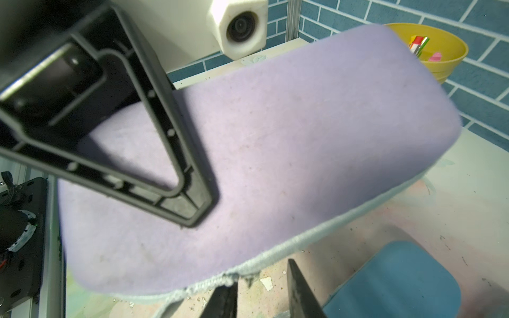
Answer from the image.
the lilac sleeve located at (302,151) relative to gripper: right by 20 millimetres, up by 57 millimetres and forward by 11 millimetres
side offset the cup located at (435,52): right by 265 millimetres
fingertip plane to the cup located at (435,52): 250 millimetres
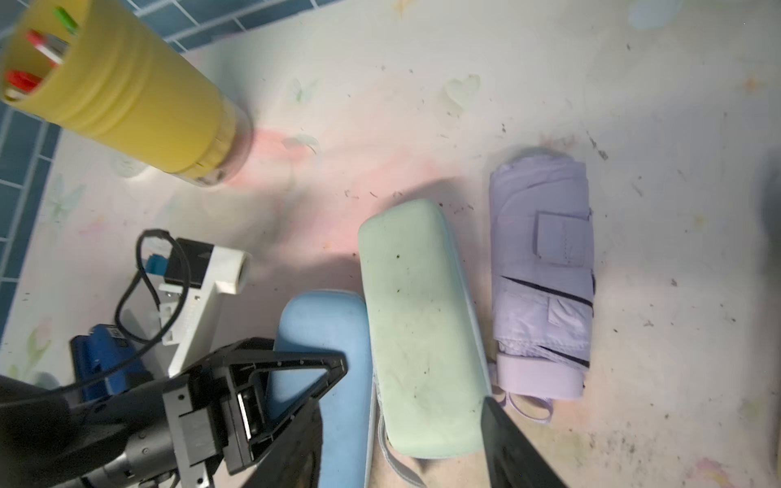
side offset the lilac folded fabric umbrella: right by 100 millimetres
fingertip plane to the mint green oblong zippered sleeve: 91 millimetres
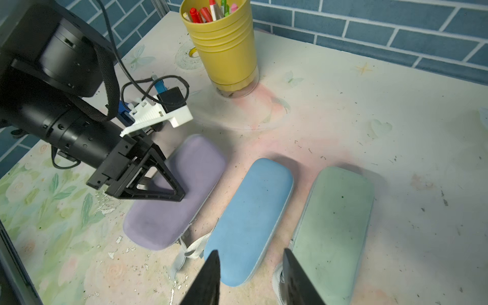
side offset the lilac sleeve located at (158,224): left by 123 millimetres
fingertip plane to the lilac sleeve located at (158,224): 111 millimetres
